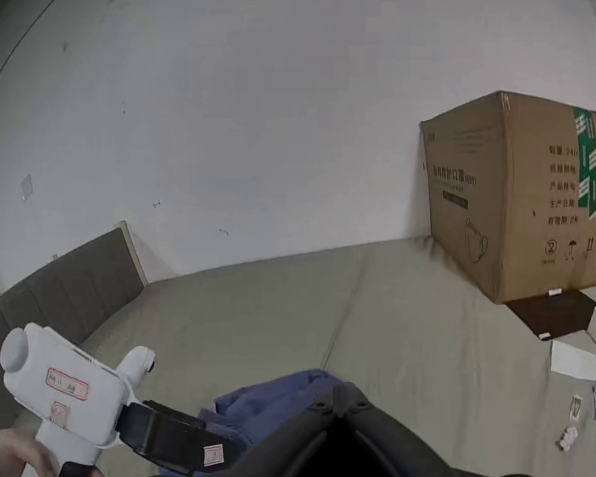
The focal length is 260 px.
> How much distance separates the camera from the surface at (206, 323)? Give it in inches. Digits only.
28.5
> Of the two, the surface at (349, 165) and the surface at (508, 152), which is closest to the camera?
surface at (508, 152)
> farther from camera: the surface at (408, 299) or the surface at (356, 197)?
surface at (356, 197)
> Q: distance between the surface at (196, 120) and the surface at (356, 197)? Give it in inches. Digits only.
31.2
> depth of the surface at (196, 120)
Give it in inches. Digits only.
42.1
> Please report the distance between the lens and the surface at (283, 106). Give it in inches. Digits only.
39.6
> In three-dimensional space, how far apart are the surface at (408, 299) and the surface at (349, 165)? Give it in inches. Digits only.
24.9
